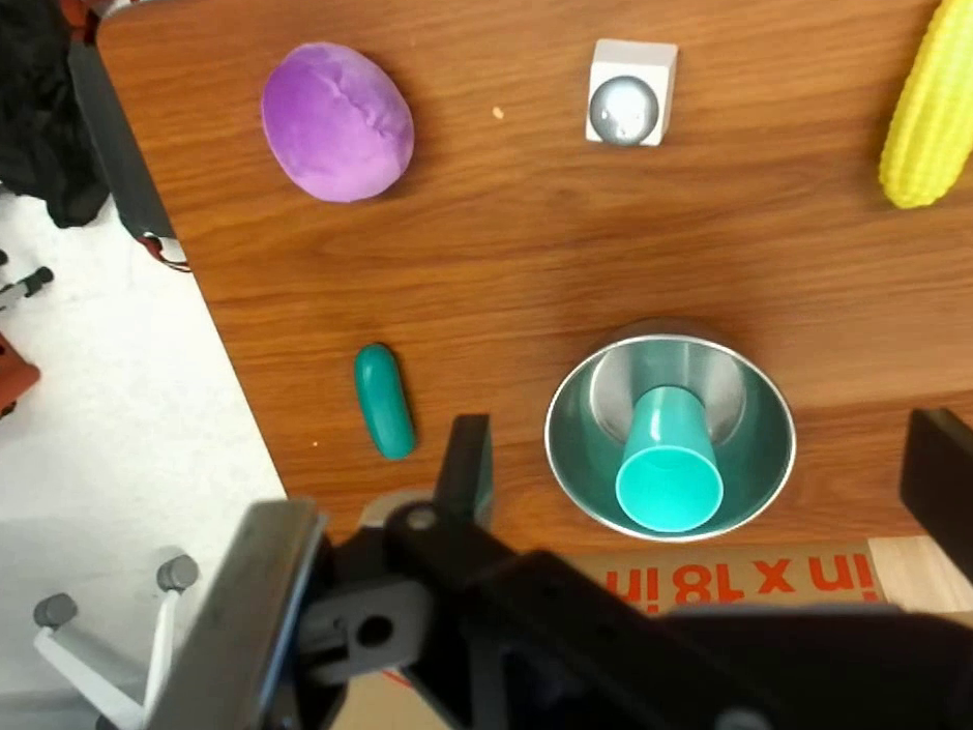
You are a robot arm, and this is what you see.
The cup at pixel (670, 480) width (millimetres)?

46 mm.

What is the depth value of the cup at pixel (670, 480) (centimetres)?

35.6 cm.

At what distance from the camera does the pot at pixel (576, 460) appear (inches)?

15.7 in.

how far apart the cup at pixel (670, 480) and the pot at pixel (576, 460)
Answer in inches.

2.4 in.

